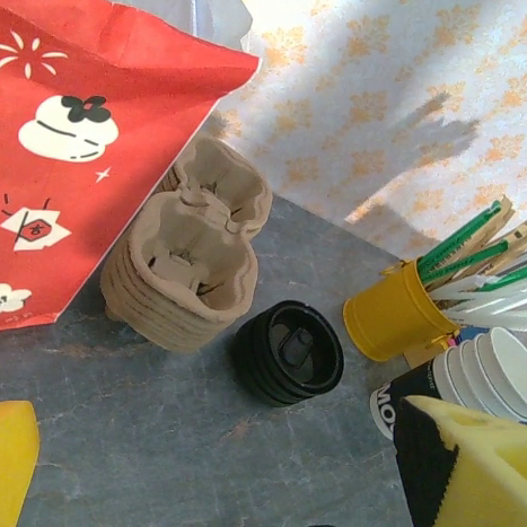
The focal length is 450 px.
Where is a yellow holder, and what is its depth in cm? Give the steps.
Pixel: (392, 318)
Edges: (374, 286), (414, 347)
Span in the image = √((414 − 374)² + (347 − 286)²) = 73 px
True span ≈ 8.6 cm
Distance from the camera = focal length × true span ÷ span in the image = 450 × 8.6 ÷ 73 = 53.0 cm
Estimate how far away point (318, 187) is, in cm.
67.8
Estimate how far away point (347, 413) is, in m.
0.490
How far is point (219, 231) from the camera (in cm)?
37.6
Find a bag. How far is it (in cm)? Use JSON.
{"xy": [26, 114], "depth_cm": 16.6}
